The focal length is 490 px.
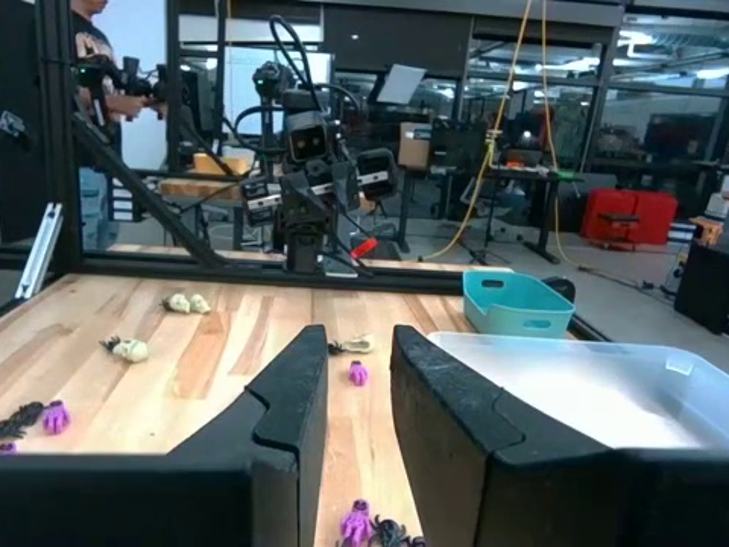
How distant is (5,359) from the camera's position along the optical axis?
458 mm

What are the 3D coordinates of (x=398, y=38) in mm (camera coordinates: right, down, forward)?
(208, -1474, 3128)

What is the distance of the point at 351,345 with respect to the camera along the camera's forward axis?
575mm

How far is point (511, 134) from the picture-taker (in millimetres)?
3495

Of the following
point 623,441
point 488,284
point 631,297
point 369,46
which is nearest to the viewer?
point 623,441

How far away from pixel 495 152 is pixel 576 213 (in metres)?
0.922

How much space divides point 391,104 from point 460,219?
1.099 meters

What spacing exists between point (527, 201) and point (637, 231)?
892mm

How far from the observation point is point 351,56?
3103mm

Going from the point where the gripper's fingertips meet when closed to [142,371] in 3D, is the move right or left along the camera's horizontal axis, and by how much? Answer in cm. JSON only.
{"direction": "left", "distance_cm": 22.0}

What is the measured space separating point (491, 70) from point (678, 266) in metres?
2.039

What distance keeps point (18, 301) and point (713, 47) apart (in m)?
4.634

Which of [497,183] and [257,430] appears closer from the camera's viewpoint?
[257,430]

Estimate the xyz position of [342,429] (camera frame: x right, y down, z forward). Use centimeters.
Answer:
(-1.9, 13.1, 41.8)

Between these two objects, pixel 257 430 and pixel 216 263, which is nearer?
pixel 257 430

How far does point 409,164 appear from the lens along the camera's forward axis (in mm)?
3235

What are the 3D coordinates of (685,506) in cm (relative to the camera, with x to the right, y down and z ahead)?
(2.4, 1.7, 3.9)

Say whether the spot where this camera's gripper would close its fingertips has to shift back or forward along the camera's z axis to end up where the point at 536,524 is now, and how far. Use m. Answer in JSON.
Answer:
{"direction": "back", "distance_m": 0.057}

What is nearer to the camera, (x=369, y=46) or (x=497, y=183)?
(x=369, y=46)

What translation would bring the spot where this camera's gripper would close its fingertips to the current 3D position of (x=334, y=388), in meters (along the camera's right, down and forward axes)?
(-0.030, 0.093, 0.373)

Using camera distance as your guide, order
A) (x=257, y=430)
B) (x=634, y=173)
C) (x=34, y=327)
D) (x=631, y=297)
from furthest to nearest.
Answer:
(x=634, y=173)
(x=631, y=297)
(x=34, y=327)
(x=257, y=430)

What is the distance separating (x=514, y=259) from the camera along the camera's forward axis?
142.39 inches

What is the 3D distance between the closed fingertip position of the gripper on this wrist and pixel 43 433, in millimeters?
371

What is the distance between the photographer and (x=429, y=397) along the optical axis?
0.081m

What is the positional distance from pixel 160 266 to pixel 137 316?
16.7cm

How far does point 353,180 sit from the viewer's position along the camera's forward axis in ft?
1.885

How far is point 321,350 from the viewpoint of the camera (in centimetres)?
9.1
